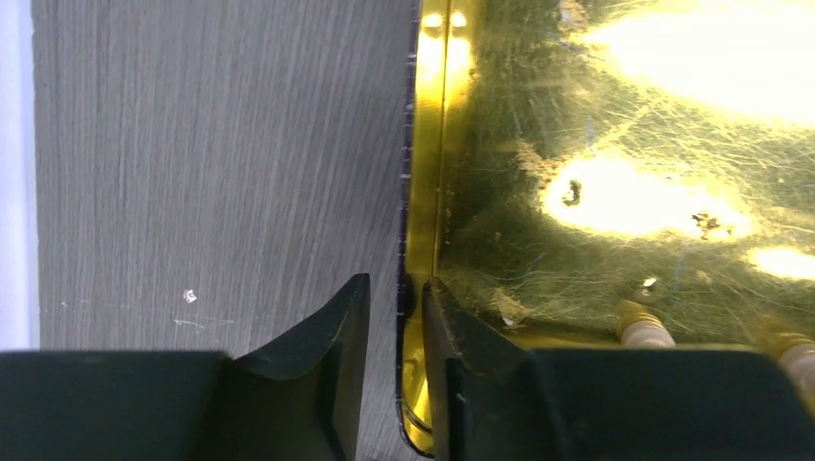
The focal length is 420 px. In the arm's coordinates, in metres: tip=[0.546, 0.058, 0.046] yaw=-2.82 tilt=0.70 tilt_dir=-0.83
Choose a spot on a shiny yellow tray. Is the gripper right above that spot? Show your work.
Shiny yellow tray: at (612, 158)
Going straight down, the gripper lands at: (395, 284)
Error right in the image ≈ 0.071 m
Error up in the image ≈ 0.045 m
Image right, in the arm's axes = (cos(yaw), sin(yaw)) = (cos(-2.82), sin(-2.82)) = (-0.949, -0.316)
Image up, in the arm's axes = (-sin(yaw), cos(yaw)) = (0.316, -0.949)
Move = error right · image right + error up · image up = 0.071 · (-0.949, -0.316) + 0.045 · (0.316, -0.949) = (-0.053, -0.065) m
New position = tip + move = (0.546, 0.058) + (-0.053, -0.065) = (0.493, -0.007) m
Distance to move = √((-0.053)² + (-0.065)²) = 0.084 m
Lined up (within 0.02 m)? 0.084 ≥ 0.02, so no
